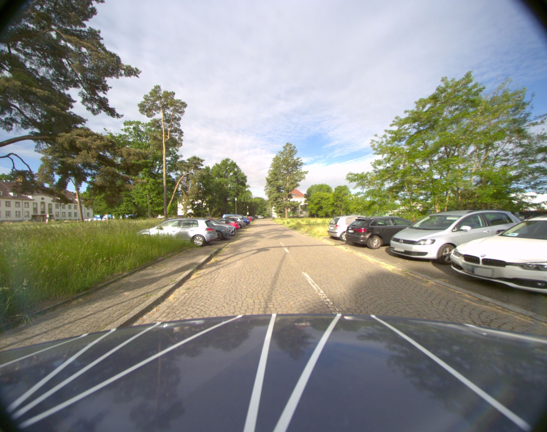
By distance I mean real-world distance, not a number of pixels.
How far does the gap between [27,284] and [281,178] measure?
71905 mm

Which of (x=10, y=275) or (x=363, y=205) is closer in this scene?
(x=10, y=275)

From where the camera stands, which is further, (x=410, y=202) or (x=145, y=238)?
(x=410, y=202)

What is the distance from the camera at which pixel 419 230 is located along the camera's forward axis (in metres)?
7.21

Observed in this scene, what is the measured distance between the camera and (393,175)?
48.5 ft

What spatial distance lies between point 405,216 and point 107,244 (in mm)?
16189

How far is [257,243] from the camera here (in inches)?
461

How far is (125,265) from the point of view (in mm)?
5095

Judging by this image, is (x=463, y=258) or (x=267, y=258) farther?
(x=267, y=258)

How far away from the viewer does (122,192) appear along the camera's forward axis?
11.7m

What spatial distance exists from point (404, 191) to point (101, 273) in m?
17.1

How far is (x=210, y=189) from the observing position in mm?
69825

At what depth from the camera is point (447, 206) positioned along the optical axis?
13.7 meters

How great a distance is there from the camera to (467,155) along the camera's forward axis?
601 inches

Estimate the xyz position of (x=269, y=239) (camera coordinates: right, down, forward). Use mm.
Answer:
(-371, 1478, 13272)

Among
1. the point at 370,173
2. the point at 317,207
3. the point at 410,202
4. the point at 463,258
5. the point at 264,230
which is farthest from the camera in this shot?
the point at 317,207

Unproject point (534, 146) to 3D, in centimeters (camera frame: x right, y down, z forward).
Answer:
(1731, -475, 1281)

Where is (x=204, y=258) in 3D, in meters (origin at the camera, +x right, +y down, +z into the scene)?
(-2.69, 1.55, 7.34)

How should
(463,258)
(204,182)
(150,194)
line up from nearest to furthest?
(463,258) < (150,194) < (204,182)

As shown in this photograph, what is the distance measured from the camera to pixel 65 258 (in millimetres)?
4287

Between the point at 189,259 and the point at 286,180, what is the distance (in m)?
68.8

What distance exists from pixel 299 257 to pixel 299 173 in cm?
6808

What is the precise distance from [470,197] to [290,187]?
5805 cm
